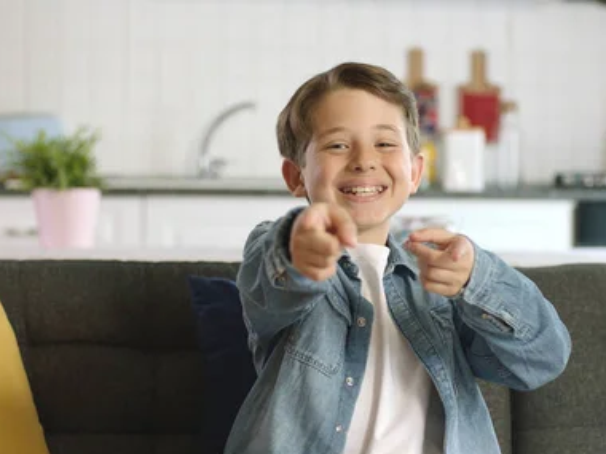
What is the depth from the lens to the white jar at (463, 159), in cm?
490.2
